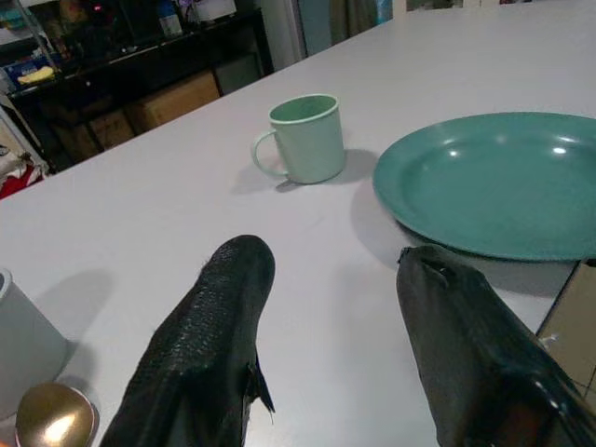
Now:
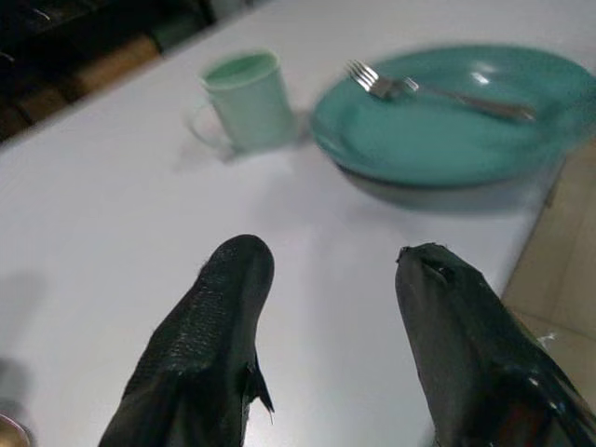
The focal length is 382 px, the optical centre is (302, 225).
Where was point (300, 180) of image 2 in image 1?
[349, 214]
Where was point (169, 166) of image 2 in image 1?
[229, 190]
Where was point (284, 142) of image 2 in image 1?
[336, 179]
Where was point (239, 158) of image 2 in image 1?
[294, 189]
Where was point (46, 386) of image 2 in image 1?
[109, 370]
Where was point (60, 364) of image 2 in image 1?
[123, 353]
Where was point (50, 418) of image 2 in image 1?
[112, 398]
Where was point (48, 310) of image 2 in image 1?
[114, 305]
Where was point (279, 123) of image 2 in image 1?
[333, 161]
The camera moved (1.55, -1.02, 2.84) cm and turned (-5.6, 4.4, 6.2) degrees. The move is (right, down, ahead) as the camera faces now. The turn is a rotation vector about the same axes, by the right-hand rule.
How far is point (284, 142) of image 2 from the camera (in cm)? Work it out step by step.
Same point in image 1: (336, 179)
Lens distortion: small
Without the rotation = (336, 179) rotated by (5.6, -4.4, -6.2) degrees = (300, 139)
Disparity in x = 300 - 284 = 16 px
Pixels from centre = 300 - 302 = -2 px
Depth = (focal length * move right - pixels from centre * move ahead) / disparity = (382 * 1.55 - (-2) * 2.84) / 16 = (592.1 - (-5.68)) / 16 = 597.78 / 16 = 37.4 cm
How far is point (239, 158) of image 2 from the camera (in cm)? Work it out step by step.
Same point in image 1: (294, 189)
Lens distortion: small
Without the rotation = (294, 189) rotated by (5.6, -4.4, -6.2) degrees = (258, 153)
Disparity in x = 258 - 239 = 19 px
Pixels from centre = 258 - 302 = -44 px
Depth = (focal length * move right - pixels from centre * move ahead) / disparity = (382 * 1.55 - (-44) * 2.84) / 19 = (592.1 - (-124.96)) / 19 = 717.06 / 19 = 37.7 cm
